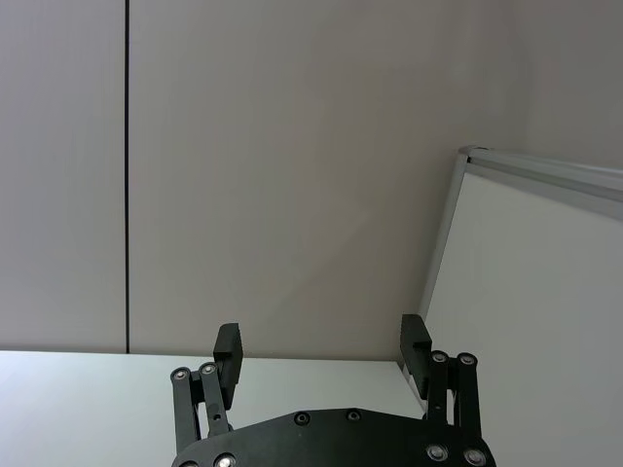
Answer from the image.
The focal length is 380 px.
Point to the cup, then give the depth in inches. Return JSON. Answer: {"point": null, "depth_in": null}
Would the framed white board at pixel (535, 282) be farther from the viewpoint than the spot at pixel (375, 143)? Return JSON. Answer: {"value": false}
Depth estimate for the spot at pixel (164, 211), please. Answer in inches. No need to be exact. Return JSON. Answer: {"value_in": 20}
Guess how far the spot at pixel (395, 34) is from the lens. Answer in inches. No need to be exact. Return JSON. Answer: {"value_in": 18}
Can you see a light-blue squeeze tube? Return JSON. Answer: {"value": false}
